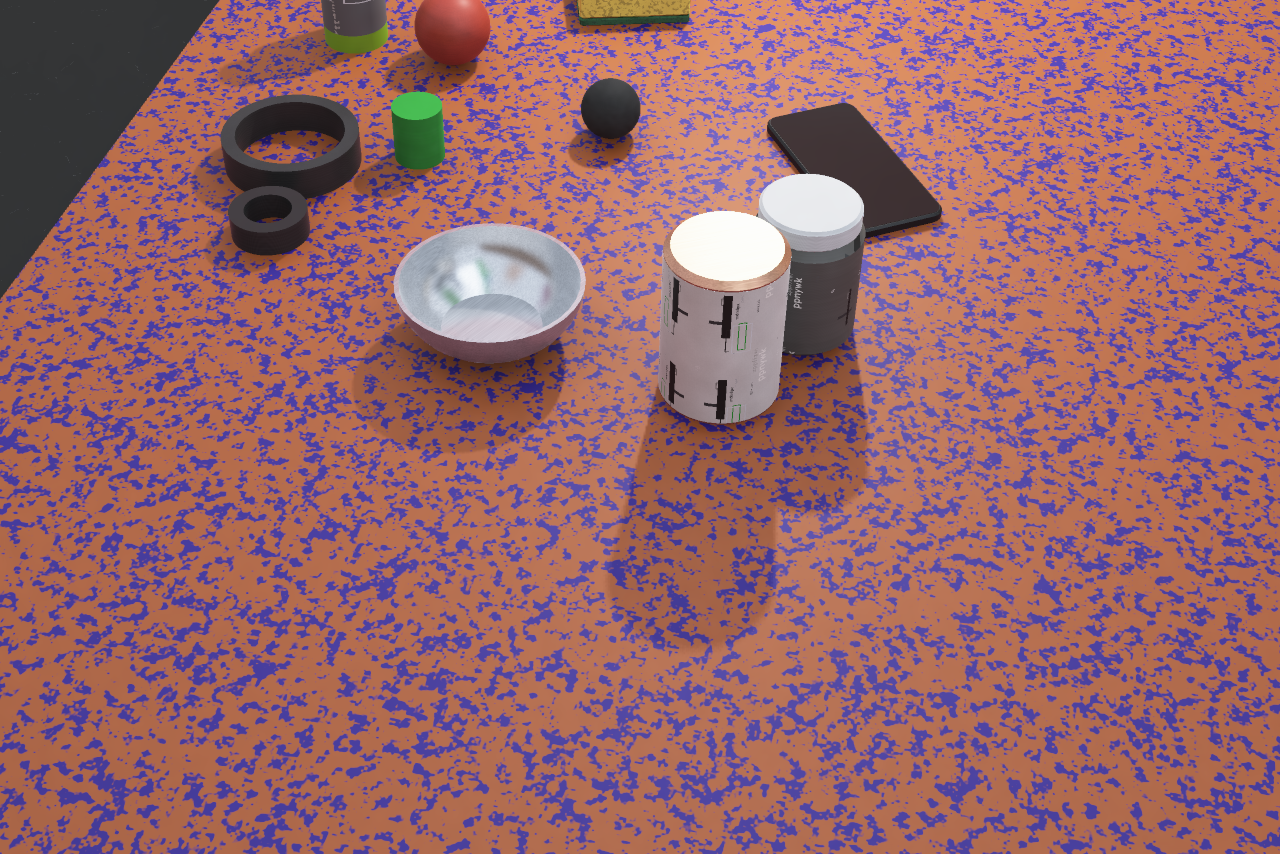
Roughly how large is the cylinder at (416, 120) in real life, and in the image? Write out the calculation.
Physical size: about 5.4 cm
Edges: (415, 92), (420, 169)
Apparent size = sqrt((420 - 415)^2 + (169 - 92)^2) = 77 px
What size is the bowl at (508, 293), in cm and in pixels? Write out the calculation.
Physical size: about 11.7 cm
Edges: (395, 293), (583, 293)
Apparent size = 583 - 395 = 188 px
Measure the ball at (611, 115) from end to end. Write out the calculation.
Physical size: about 4.2 cm
Edges: (611, 78), (611, 138)
Apparent size = 138 - 78 = 60 px
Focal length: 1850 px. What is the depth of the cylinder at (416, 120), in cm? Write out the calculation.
Depth = focal length * physical size / apparent size = 1850 * 5.4 / 77 = 129.7 cm
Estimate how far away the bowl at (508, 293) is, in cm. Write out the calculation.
Depth = focal length * physical size / apparent size = 1850 * 11.7 / 188 = 115.1 cm
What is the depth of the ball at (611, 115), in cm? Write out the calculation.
Depth = focal length * physical size / apparent size = 1850 * 4.2 / 60 = 129.5 cm
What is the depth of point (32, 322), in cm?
116.8
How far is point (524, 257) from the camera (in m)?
1.19
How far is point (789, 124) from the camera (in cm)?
133.4
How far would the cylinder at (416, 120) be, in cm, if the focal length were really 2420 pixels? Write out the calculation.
Depth = focal length * physical size / apparent size = 2420 * 5.4 / 77 = 169.7 cm
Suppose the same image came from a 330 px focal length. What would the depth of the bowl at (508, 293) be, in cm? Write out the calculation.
Depth = focal length * physical size / apparent size = 330 * 11.7 / 188 = 20.5 cm
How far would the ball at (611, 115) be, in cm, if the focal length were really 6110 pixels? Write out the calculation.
Depth = focal length * physical size / apparent size = 6110 * 4.2 / 60 = 427.7 cm
